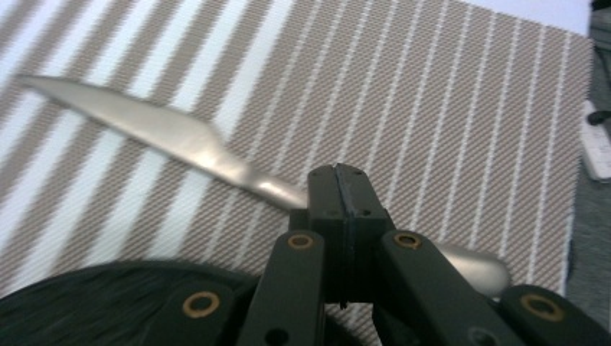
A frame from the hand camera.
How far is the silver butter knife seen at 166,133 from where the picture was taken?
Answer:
About 14.1 centimeters.
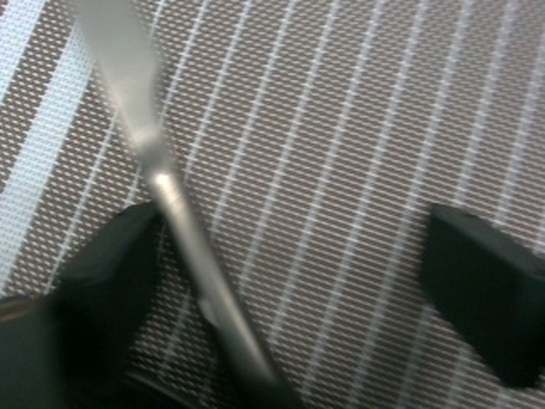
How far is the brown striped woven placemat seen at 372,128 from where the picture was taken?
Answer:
About 10.9 centimeters.
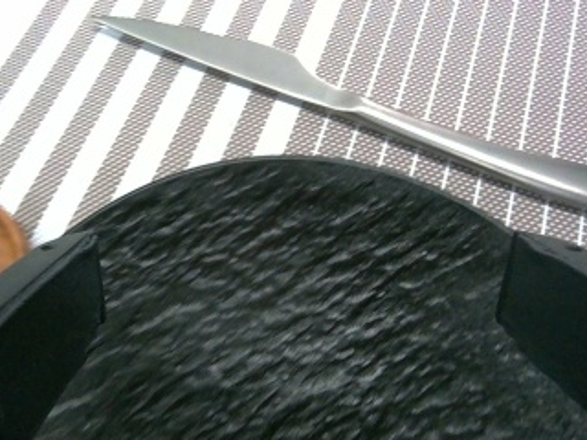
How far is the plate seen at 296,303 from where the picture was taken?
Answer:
About 12.8 centimeters.
